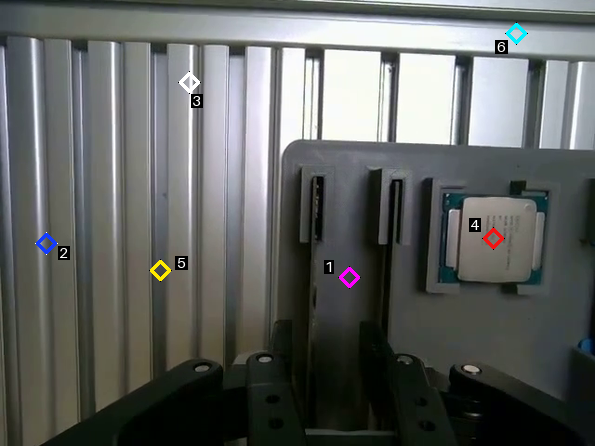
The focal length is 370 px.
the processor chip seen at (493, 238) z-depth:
17.8cm
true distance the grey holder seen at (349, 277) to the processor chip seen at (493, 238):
7.3cm
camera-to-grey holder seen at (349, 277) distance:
19.1cm
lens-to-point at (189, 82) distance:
19.0cm
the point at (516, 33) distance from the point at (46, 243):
27.5cm
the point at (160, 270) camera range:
19.8cm
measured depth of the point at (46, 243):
19.5cm
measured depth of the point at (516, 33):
19.2cm
